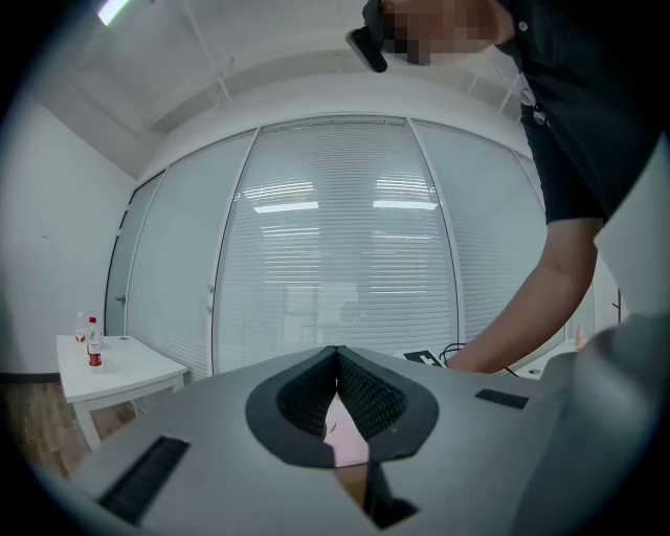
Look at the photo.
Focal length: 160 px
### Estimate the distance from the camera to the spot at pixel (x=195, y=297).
651 millimetres

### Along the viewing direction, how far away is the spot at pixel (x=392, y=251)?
632 millimetres

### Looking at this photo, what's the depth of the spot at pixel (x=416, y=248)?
626 millimetres

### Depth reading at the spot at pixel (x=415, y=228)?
645 millimetres

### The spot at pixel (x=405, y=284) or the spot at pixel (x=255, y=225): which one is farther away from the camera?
the spot at pixel (x=255, y=225)

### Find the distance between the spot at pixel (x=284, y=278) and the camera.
648 millimetres

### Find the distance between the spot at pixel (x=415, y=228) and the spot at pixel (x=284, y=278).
610 millimetres

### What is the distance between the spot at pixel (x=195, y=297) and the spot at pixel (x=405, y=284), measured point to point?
1005 millimetres

